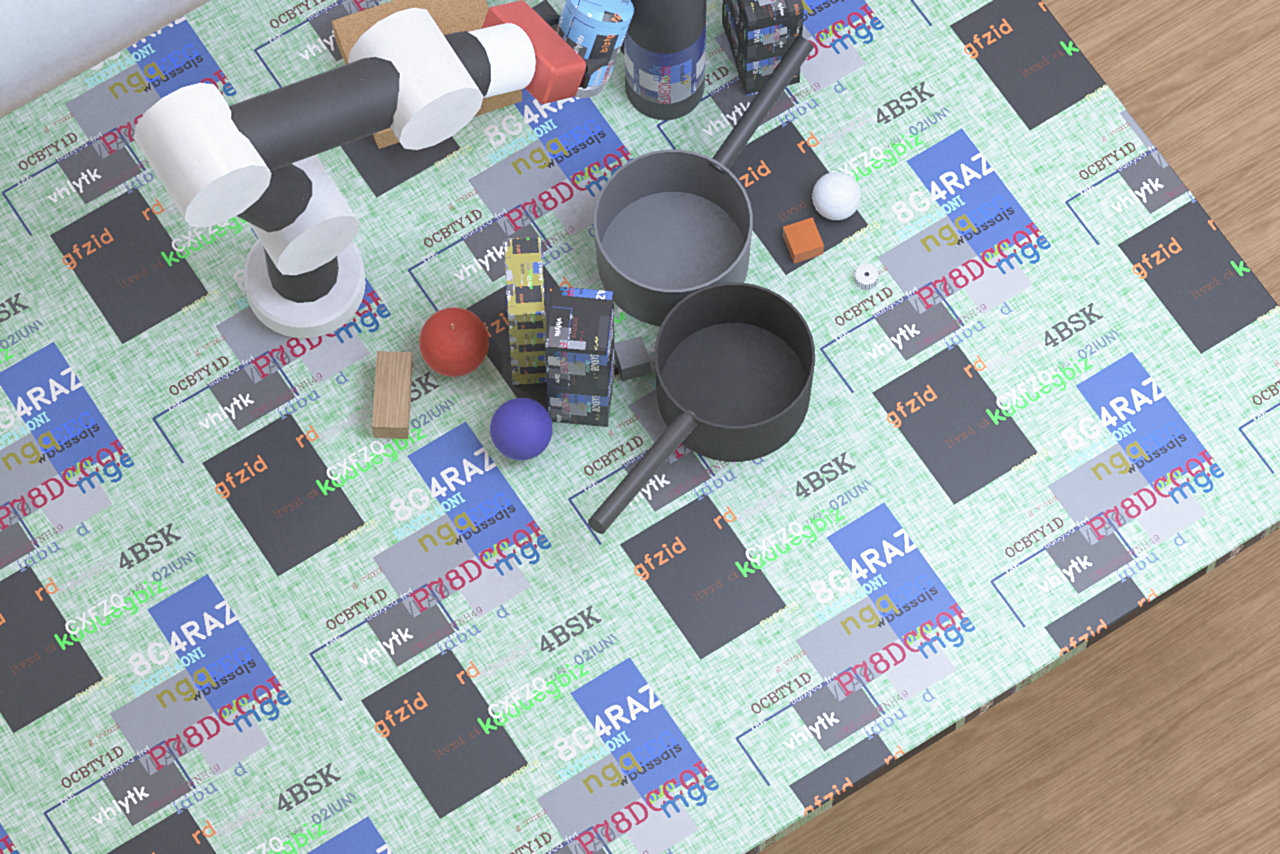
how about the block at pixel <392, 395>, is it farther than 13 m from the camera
No
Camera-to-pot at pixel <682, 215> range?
Around 5.31 m
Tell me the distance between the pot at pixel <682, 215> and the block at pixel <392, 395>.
Around 0.38 m
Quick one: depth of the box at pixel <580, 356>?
Around 5.05 m
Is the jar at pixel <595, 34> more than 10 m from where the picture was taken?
No
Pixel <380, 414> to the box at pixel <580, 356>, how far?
Around 0.26 m
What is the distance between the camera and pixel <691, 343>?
Around 5.25 m
